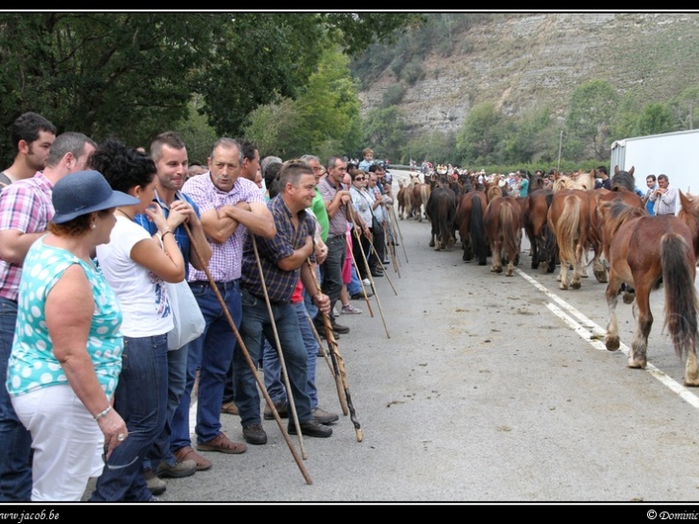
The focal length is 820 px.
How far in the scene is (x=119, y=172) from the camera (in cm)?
422

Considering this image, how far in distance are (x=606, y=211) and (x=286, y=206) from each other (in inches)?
213

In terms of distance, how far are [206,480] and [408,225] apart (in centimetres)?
2572

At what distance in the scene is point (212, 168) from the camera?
5629mm

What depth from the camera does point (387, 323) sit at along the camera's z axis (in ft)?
35.3

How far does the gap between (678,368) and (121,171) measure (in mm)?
5932

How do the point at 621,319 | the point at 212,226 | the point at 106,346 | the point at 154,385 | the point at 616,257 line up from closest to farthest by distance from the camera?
1. the point at 106,346
2. the point at 154,385
3. the point at 212,226
4. the point at 616,257
5. the point at 621,319

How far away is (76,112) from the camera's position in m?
17.2

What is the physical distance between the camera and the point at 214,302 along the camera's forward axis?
5429mm

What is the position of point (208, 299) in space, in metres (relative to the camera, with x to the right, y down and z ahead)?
(-0.93, 0.25, 5.43)

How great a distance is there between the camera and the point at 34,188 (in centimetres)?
452

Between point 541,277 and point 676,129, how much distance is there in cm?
6084

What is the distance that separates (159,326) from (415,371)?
4210mm

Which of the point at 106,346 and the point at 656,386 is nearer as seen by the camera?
the point at 106,346

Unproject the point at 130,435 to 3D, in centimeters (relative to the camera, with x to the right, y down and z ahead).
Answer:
(-110, 87, 410)

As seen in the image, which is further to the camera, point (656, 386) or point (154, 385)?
point (656, 386)

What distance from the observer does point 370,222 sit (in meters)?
13.9

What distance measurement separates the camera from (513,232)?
1559 centimetres

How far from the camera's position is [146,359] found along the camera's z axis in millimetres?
4086

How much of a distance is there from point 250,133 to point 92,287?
34.9 metres

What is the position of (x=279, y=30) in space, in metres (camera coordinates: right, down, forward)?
(-1.60, -5.34, 18.88)

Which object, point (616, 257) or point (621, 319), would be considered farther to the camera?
point (621, 319)

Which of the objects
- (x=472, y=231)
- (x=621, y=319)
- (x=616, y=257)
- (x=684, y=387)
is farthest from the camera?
(x=472, y=231)
